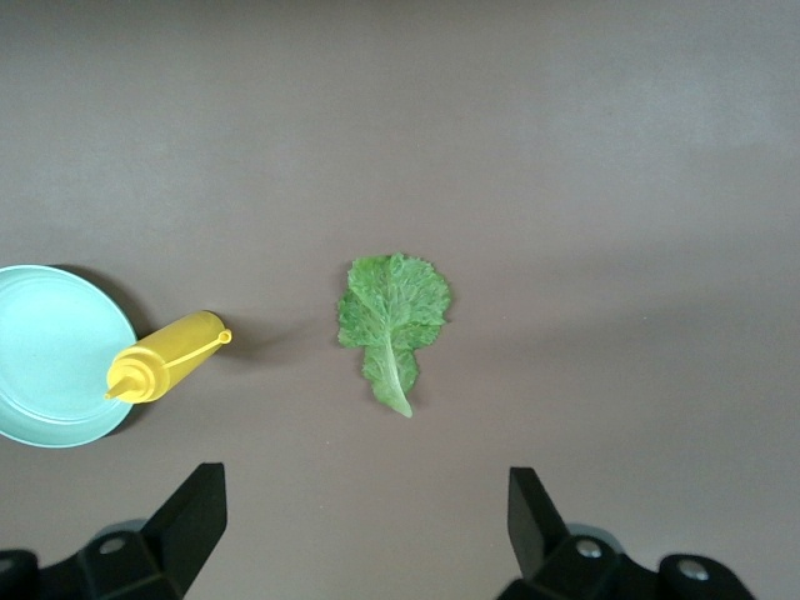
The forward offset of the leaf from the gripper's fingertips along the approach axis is 34.4 cm.
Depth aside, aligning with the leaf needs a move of 0.6 cm to the right and 2.2 cm up.
